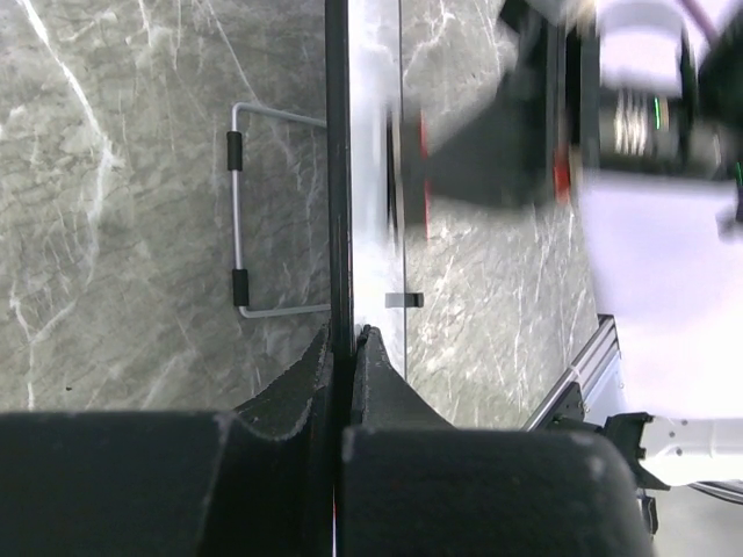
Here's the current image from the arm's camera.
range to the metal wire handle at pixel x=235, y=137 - 320mm
